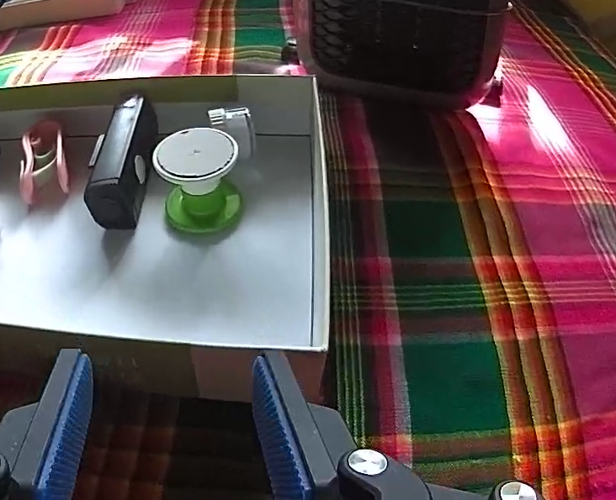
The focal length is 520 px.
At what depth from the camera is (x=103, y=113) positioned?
0.792 ft

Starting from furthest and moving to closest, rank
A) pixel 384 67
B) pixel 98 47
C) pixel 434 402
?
pixel 98 47, pixel 384 67, pixel 434 402

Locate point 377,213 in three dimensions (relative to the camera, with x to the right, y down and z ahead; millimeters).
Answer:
(31, -15, 227)

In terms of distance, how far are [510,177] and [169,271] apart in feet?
0.568

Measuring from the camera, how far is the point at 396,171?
0.247m

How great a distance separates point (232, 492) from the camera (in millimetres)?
143

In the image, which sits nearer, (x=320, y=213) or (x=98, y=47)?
(x=320, y=213)

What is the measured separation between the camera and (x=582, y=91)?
0.327 m

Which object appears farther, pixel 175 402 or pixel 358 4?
pixel 358 4

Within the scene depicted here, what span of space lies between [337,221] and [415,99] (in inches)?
3.88

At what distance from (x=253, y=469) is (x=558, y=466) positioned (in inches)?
4.10

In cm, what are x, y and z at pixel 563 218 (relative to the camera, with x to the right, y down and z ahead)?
(12.8, -1.4, 23.4)

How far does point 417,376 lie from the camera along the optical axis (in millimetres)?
174

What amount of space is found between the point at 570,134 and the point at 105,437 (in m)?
0.295

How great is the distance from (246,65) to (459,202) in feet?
0.532

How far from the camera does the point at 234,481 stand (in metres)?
0.146

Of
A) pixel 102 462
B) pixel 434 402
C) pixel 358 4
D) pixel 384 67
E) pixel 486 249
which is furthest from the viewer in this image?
pixel 384 67

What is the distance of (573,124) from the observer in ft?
0.962

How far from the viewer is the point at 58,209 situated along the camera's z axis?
8.50 inches

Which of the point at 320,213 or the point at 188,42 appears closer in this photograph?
the point at 320,213

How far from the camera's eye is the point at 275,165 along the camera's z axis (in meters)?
0.241

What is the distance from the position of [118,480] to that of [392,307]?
114 mm

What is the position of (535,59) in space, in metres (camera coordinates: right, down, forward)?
(0.184, -0.140, 0.355)
